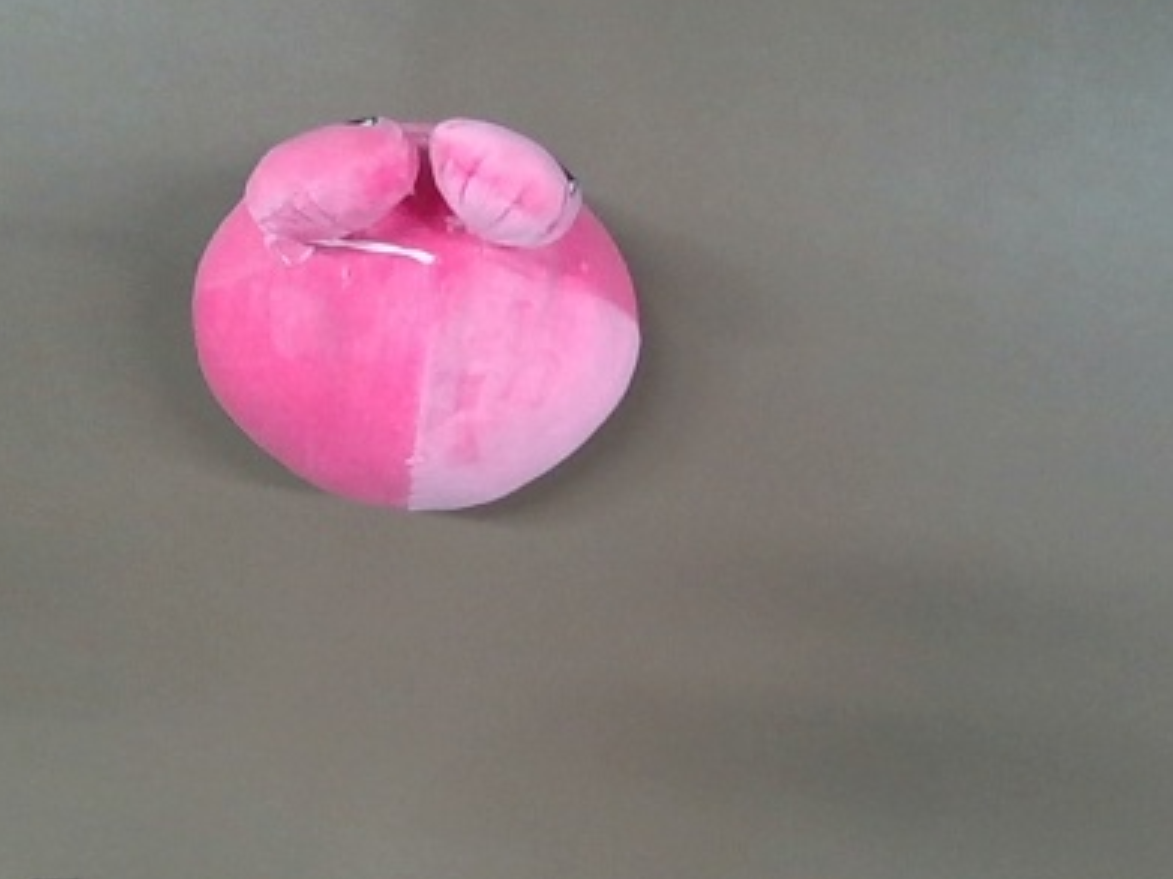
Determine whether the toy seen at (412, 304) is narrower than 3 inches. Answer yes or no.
No.
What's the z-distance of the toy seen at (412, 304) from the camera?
42.8 centimetres, roughly.
